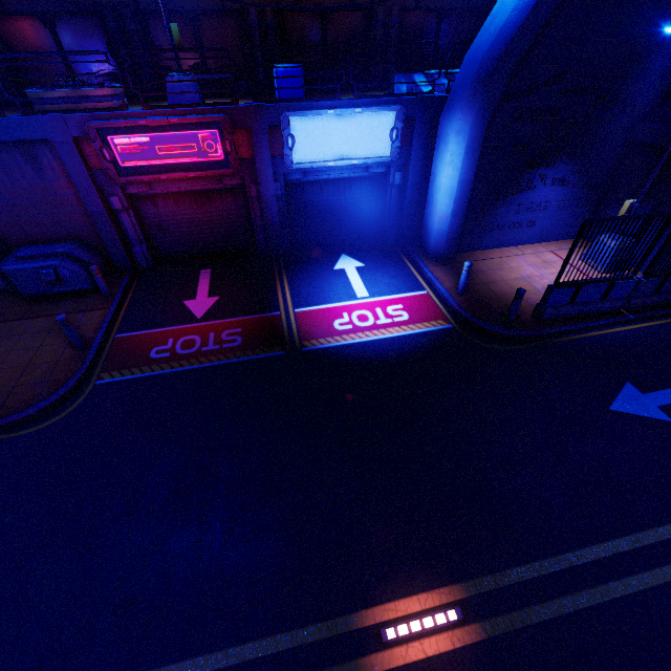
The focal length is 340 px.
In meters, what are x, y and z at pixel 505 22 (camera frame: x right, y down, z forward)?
(4.17, -7.66, 8.21)

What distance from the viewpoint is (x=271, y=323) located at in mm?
9875

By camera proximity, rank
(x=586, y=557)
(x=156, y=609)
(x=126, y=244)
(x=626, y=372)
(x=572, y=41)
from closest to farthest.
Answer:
1. (x=156, y=609)
2. (x=586, y=557)
3. (x=626, y=372)
4. (x=572, y=41)
5. (x=126, y=244)

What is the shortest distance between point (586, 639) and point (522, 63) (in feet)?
40.2

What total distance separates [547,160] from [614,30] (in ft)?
10.3

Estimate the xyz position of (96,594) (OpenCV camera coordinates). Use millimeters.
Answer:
(-3624, 3943, 5098)

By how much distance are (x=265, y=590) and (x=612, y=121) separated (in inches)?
601

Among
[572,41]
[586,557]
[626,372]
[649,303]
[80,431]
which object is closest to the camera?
[586,557]

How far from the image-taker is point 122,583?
5.20m

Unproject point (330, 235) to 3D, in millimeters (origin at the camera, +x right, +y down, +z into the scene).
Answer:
(-191, -4057, 13594)

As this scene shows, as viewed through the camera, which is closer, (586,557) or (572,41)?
(586,557)

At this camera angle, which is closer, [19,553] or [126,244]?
[19,553]

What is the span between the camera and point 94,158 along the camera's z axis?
983cm

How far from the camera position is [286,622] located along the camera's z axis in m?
4.82

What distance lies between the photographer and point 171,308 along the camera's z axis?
10492 millimetres

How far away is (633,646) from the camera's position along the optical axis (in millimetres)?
4570

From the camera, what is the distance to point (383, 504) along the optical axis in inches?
236

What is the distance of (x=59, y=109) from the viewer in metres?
9.15

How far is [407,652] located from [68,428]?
25.2 feet

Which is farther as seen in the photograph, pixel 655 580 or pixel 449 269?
pixel 449 269

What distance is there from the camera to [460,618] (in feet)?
15.6

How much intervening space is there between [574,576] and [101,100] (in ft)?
48.9

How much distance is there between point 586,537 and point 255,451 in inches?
237
